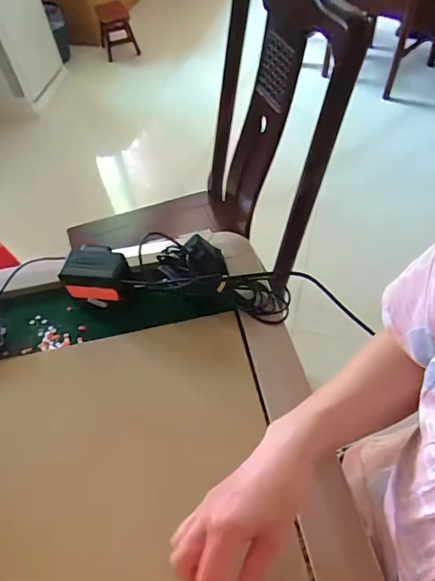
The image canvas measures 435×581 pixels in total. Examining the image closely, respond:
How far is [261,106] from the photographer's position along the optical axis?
2.647 feet

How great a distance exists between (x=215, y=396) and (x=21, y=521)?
0.29 metres

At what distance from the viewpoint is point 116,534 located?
570 millimetres

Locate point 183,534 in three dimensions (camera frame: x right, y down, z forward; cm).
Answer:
(-2.6, 19.1, 34.1)

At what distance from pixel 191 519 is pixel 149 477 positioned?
26.7 cm

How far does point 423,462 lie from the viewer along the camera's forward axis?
13.82 inches

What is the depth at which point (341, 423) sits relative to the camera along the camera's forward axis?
0.39 meters

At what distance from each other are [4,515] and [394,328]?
1.663 ft

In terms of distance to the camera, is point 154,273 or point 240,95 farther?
point 240,95

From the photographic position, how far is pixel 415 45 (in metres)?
2.23

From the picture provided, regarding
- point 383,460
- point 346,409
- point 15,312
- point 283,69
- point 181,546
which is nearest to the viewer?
point 181,546

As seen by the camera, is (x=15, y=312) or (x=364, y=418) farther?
(x=15, y=312)

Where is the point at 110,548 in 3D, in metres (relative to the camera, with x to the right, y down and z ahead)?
(-0.140, 0.335, 0.562)

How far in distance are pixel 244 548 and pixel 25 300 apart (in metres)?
0.43

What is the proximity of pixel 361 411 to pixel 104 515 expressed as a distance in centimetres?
38.1

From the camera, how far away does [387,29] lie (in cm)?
216.7

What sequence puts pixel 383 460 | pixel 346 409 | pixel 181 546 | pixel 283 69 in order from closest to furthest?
1. pixel 181 546
2. pixel 346 409
3. pixel 383 460
4. pixel 283 69

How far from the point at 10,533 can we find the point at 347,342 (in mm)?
1066

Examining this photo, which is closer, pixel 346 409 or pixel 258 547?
pixel 258 547

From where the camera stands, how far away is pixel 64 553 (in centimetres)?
54.4

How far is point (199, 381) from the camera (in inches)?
23.37

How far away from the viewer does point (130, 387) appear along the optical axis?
0.58 m

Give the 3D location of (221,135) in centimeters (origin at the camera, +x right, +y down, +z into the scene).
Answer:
(1.2, -45.2, 126.1)
